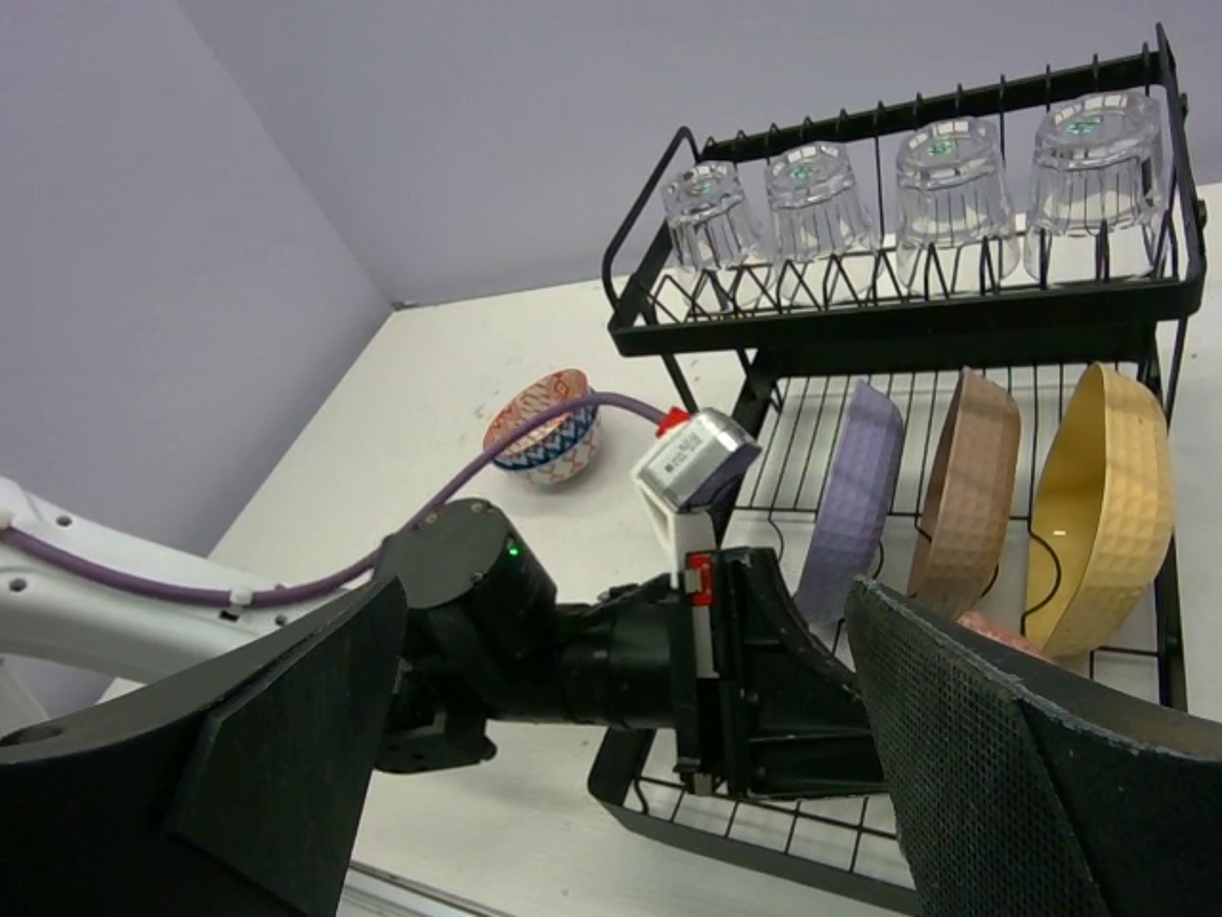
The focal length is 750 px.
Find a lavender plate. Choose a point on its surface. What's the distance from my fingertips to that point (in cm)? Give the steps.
Where the fingertips would meet: pixel (619, 561), depth ≈ 14.9 cm
Lavender plate: pixel (860, 491), depth ≈ 39.7 cm
Forward = object depth - fingertip depth = 39.7 - 14.9 = 24.8 cm
Right of the fingertips ≈ 12.5 cm
Down from the fingertips ≈ -0.7 cm
Distance = sqrt(forward^2 + right^2 + down^2) = sqrt(24.8^2 + 12.5^2 + (-0.7)^2) = 27.8 cm
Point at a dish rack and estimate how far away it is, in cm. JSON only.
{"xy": [808, 333], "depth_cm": 35.5}
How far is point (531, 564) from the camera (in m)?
0.325
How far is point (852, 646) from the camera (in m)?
0.142
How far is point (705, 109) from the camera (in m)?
0.790
